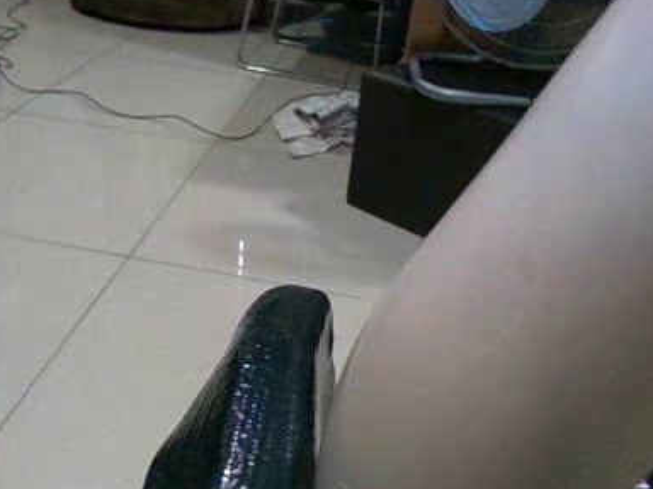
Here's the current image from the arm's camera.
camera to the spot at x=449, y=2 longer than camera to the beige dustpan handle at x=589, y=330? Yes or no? yes
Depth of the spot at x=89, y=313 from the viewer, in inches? 39.8
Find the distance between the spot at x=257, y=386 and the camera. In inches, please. 2.6
